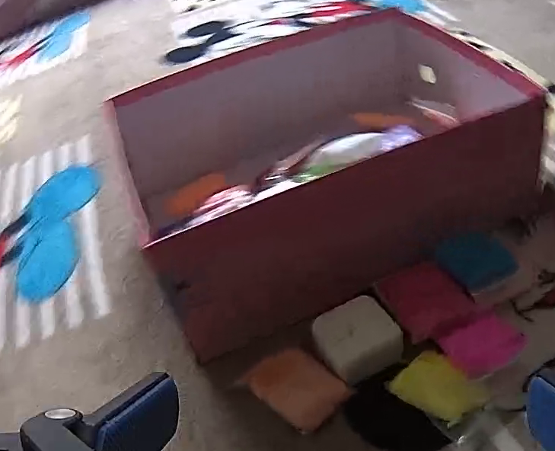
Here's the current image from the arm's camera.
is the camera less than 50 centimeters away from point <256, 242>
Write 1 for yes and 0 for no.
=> 1
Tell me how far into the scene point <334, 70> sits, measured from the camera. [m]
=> Roughly 0.500 meters from the viewpoint.
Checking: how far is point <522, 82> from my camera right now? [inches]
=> Its depth is about 14.2 inches.
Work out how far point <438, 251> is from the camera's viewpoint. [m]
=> I'd say 0.363 meters.
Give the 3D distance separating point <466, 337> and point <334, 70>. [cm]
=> Best guess: 28.0 centimeters.
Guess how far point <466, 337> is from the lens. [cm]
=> Point <466, 337> sits about 32.0 centimeters away.
